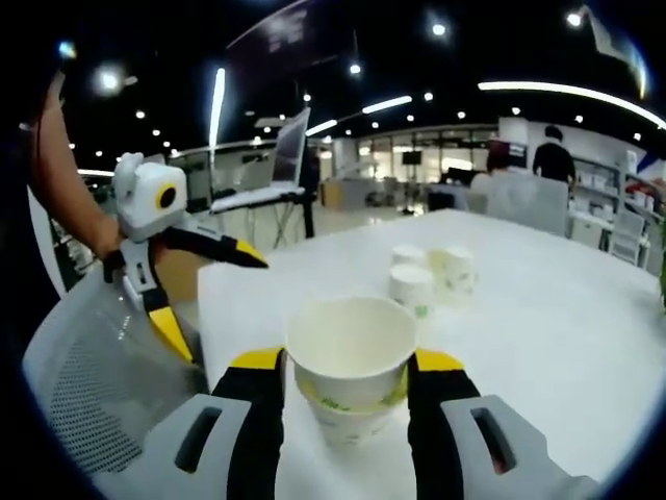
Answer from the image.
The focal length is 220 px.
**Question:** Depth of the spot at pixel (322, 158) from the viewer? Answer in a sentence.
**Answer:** It's about 5.57 m away.

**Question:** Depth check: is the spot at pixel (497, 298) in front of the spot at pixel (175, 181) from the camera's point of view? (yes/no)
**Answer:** No.

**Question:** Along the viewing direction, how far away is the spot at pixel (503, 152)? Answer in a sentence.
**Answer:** I'd estimate 2.10 m.

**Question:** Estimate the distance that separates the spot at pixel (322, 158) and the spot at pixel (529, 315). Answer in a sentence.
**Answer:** My estimate is 6.00 m.

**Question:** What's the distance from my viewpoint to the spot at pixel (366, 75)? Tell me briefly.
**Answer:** Close to 2.99 m.

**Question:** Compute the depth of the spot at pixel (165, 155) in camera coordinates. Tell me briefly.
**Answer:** Depth: 4.70 m.

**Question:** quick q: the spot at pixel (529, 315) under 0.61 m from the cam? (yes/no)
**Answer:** Yes.

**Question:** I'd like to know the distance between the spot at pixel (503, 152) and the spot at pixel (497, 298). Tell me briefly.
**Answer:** Close to 2.90 m.

